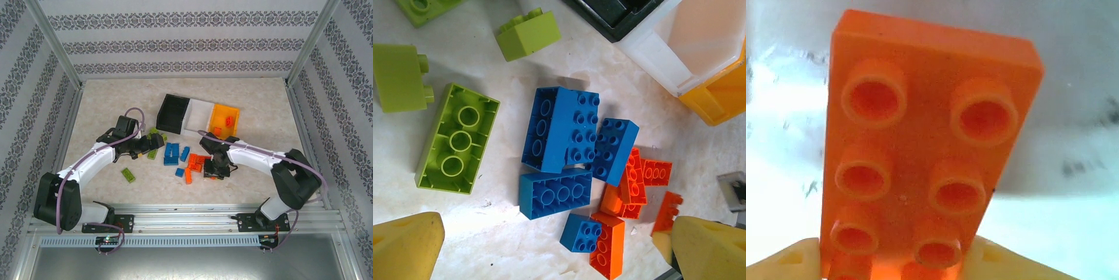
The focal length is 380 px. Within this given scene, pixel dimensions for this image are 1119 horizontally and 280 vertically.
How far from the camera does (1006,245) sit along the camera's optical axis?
0.120m

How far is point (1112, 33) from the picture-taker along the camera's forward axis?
84 millimetres

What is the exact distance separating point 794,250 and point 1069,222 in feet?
0.247

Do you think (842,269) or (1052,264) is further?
(1052,264)

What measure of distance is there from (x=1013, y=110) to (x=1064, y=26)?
0.036m

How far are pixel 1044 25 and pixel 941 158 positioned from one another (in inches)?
1.55

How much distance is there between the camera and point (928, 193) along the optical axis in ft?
0.216

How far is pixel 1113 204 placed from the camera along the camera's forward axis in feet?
0.357

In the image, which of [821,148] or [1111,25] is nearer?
[1111,25]

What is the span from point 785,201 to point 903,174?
0.065 metres

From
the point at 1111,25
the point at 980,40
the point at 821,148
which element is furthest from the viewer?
the point at 821,148

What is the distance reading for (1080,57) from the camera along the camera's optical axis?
87mm

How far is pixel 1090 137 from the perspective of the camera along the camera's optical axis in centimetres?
9.8

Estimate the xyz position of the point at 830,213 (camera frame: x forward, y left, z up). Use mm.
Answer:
(76, 20, -15)

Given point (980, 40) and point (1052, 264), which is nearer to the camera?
point (980, 40)

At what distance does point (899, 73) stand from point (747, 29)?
0.172 feet

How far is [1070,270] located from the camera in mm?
125

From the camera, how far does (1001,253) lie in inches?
3.37

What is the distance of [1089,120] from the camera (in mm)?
95

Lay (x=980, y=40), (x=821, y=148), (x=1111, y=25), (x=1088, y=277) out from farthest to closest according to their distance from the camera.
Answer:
(x=1088, y=277) → (x=821, y=148) → (x=1111, y=25) → (x=980, y=40)

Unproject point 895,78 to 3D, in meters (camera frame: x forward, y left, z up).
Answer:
(0.055, 0.005, 0.009)

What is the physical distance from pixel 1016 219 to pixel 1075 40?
0.053 meters

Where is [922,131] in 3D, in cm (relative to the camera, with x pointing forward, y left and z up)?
(6.3, 0.2, 0.1)
